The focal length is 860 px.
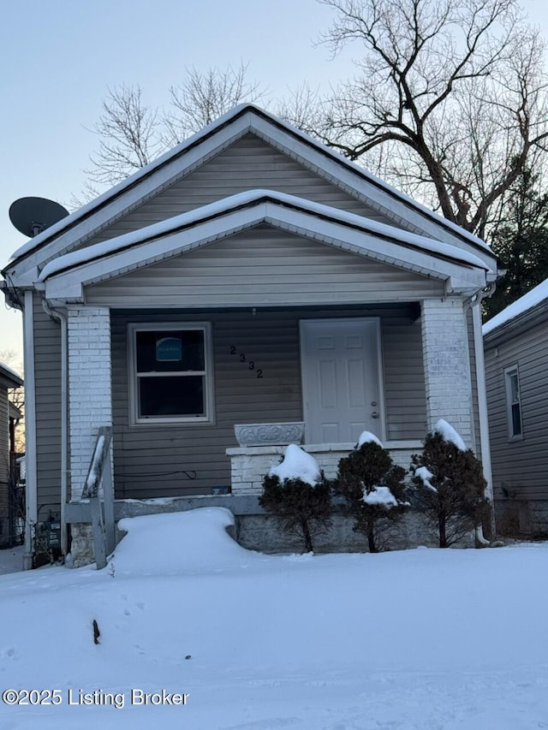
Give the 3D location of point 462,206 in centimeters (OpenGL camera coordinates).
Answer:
(656, 551, -2977)

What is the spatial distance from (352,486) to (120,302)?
3275 millimetres

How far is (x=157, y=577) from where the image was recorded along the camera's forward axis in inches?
275

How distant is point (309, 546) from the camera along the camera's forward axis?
28.0ft

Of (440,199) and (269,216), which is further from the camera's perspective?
(440,199)

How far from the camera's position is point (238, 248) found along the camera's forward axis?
31.9ft

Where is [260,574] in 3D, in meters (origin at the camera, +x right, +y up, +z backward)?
(-0.11, -1.69, -6.89)

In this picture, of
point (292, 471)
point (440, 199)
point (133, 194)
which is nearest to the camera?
point (292, 471)

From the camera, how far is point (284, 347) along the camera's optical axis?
1220 centimetres

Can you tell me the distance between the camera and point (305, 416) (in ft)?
39.2

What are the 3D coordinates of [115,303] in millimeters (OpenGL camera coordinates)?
(-1761, 683, -9492)

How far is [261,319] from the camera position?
12.2 metres

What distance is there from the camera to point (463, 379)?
984 centimetres

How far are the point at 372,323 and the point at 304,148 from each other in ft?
8.69

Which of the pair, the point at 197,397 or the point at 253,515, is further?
the point at 197,397

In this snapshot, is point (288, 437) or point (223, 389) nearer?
point (288, 437)

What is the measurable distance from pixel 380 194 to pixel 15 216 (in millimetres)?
5383

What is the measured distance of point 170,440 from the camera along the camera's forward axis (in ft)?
38.7

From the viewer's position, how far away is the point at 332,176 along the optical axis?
12039mm

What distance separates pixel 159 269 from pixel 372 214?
3779 mm

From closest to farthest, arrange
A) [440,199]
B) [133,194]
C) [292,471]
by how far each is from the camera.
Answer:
1. [292,471]
2. [133,194]
3. [440,199]

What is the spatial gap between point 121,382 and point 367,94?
2198 cm

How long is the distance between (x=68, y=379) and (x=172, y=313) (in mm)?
1836
